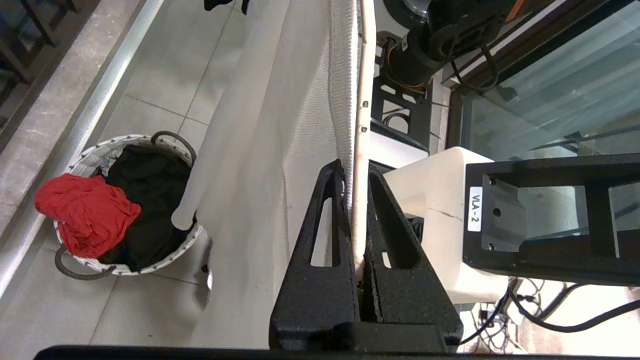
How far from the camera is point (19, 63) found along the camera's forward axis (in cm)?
77.6

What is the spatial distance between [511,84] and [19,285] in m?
2.17

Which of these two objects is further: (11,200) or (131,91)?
(131,91)

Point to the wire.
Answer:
(495,321)

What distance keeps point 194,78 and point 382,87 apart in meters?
1.05

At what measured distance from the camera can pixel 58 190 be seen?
0.75m

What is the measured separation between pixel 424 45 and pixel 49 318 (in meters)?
1.20

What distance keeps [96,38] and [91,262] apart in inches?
26.77

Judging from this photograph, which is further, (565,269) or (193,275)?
(193,275)

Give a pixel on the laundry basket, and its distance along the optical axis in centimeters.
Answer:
(90, 156), 82.6 centimeters

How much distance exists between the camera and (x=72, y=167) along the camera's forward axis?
2.635 ft

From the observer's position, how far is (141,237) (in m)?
0.83

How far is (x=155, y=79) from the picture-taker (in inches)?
52.60

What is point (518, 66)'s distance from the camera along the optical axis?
5.219 feet

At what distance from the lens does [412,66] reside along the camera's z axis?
568 mm

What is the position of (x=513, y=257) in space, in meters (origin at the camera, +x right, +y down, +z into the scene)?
(0.154, 0.059, 0.259)

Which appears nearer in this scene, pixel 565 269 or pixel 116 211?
pixel 565 269

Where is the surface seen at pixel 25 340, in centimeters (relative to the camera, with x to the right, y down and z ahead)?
(-82.2, 43.7, 89.8)

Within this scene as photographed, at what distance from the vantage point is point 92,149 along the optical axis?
0.82 m

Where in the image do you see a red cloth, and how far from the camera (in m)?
[84,212], 0.765 m
